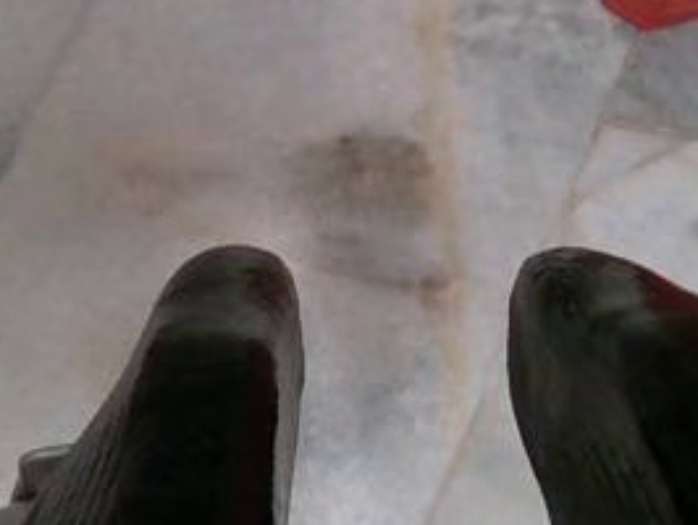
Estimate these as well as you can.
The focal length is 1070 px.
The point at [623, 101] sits 0.69 metres from the camera.
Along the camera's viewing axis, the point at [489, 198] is 0.68 metres out.
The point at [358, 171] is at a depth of 0.67 metres.
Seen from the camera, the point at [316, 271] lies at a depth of 0.66 metres.
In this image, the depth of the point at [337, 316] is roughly 0.67 metres.
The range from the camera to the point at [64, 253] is 0.65 metres.
